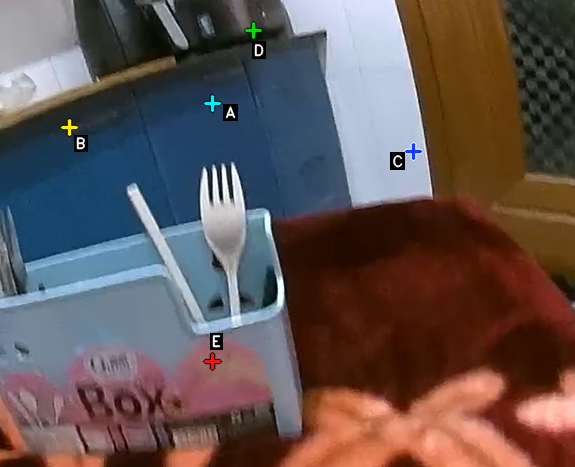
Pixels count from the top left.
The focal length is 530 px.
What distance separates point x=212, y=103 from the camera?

3.9ft

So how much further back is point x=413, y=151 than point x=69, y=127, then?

2.3ft

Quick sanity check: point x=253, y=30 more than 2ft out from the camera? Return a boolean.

True

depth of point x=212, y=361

0.9ft

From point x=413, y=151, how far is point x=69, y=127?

3.4ft

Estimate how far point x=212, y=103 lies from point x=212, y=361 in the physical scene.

3.3ft

